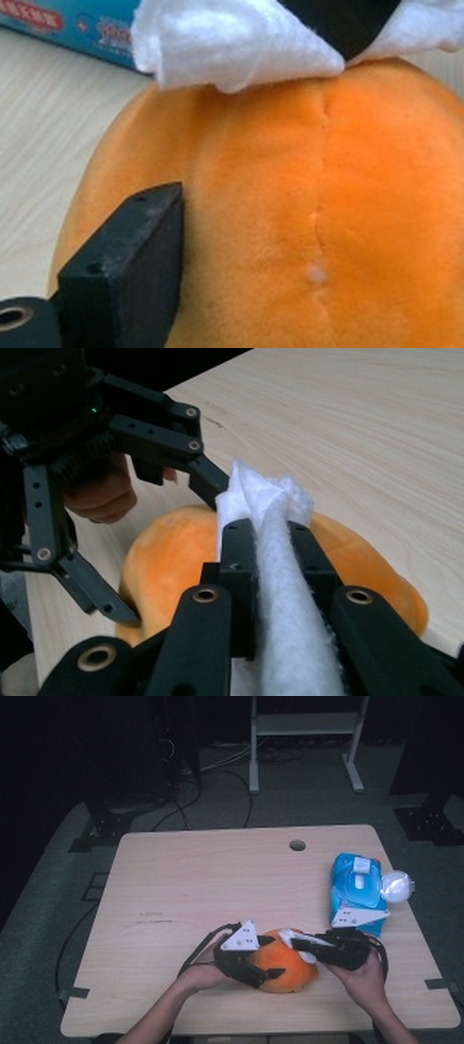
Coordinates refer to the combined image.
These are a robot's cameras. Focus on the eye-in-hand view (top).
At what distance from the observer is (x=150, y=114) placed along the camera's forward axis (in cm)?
10.5

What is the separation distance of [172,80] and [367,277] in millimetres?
50

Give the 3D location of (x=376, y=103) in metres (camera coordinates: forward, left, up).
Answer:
(0.088, -0.027, 0.013)

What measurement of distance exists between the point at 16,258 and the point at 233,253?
0.15 meters

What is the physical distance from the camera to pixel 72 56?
30.6 cm

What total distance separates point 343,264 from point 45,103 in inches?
9.41

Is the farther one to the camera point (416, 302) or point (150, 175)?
point (150, 175)

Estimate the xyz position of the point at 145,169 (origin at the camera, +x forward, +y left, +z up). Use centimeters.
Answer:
(10.0, 1.7, 0.1)

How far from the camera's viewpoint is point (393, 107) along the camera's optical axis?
0.285 ft

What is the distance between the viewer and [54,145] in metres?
0.25

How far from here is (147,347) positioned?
0.07 m

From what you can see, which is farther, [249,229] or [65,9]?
[65,9]

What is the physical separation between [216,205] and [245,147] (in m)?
0.01

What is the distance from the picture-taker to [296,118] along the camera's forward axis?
8.8cm

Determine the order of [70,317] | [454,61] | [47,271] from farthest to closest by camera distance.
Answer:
[454,61] > [47,271] > [70,317]

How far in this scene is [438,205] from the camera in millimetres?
78

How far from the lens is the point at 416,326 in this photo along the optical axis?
0.231 ft

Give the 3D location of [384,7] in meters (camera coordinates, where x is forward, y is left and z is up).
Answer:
(0.101, -0.033, 0.036)

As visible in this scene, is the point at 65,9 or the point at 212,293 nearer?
the point at 212,293

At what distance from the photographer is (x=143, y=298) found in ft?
0.23

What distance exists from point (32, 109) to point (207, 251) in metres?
0.22

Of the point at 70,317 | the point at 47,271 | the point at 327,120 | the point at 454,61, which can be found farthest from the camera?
the point at 454,61
